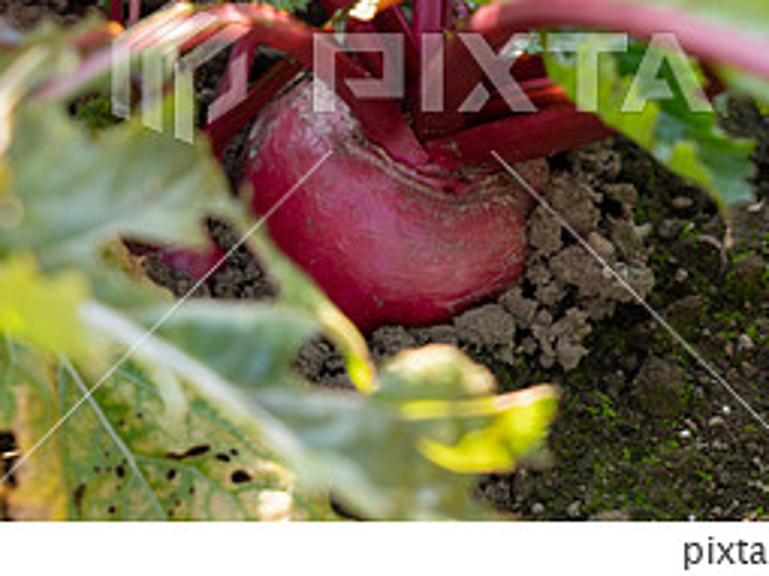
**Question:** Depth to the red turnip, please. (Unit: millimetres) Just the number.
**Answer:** 630

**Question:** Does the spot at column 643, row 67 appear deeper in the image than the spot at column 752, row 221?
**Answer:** no

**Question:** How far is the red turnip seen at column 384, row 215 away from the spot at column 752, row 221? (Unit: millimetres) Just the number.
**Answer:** 153

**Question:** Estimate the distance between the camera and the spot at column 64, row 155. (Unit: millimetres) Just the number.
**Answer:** 446

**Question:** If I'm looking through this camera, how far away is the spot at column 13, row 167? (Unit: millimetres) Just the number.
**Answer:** 447

